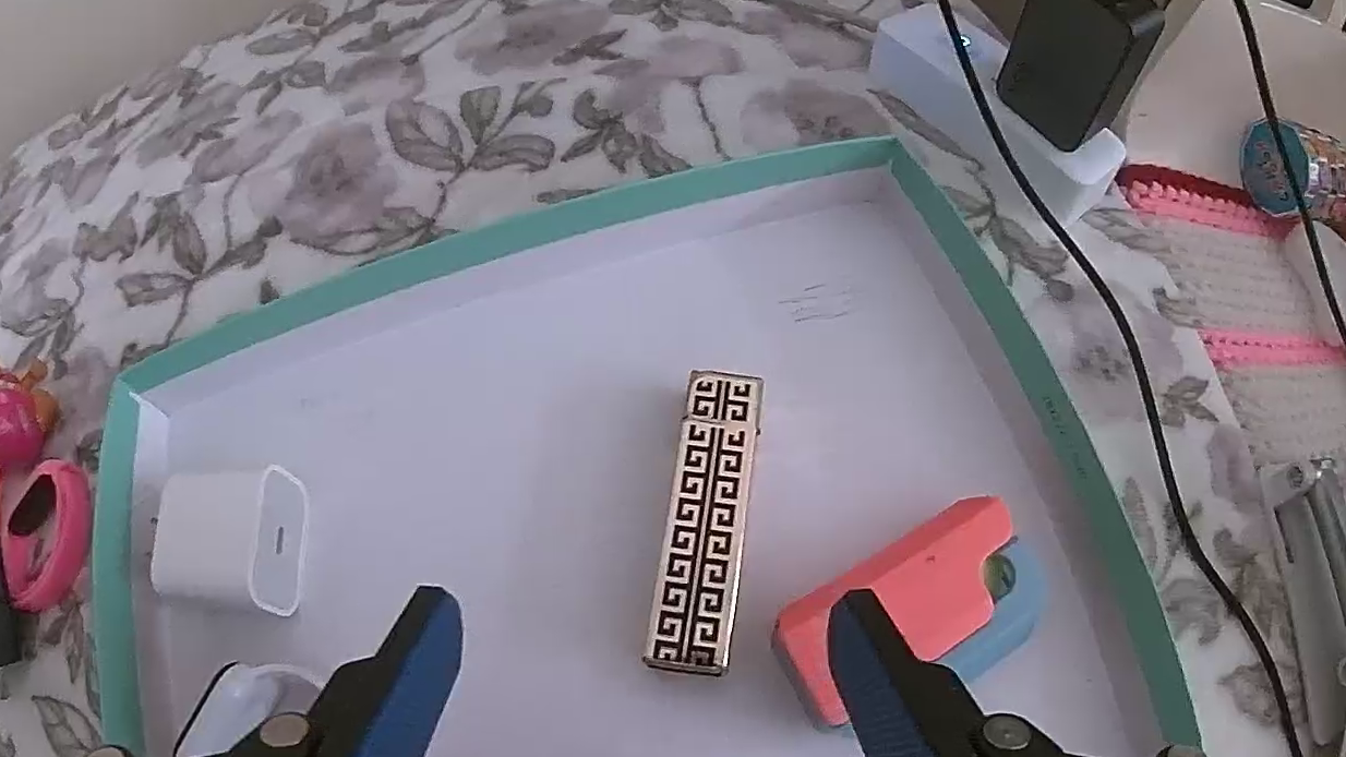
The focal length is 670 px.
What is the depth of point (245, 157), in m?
0.269
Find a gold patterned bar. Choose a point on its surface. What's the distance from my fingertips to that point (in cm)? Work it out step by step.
Where the fingertips would meet: at (644, 604), depth ≈ 12.9 cm
Gold patterned bar: at (720, 431), depth ≈ 17.3 cm
Forward = object depth - fingertip depth = 17.3 - 12.9 = 4.4 cm
Right of the fingertips ≈ 2.0 cm
Down from the fingertips ≈ -3.3 cm
Total distance = √(forward² + right² + down²) = √(4.4² + 2.0² + (-3.3)²) = 5.9 cm
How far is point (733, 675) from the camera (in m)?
0.162
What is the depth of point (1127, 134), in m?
0.230
